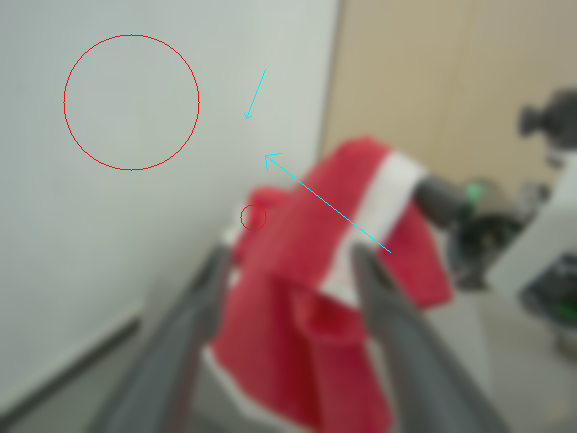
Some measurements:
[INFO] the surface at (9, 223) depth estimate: 0.449 meters.
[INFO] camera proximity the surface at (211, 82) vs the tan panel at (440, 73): The surface at (211, 82).
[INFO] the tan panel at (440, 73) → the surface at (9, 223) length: 1.486 meters.
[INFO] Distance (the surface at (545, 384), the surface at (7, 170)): 1.288 meters.
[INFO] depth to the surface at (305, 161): 1.500 meters.
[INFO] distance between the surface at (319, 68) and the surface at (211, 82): 0.753 meters.
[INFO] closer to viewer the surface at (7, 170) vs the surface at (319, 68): The surface at (7, 170).
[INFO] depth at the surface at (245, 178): 1.060 meters.
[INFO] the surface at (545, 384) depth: 0.744 meters.
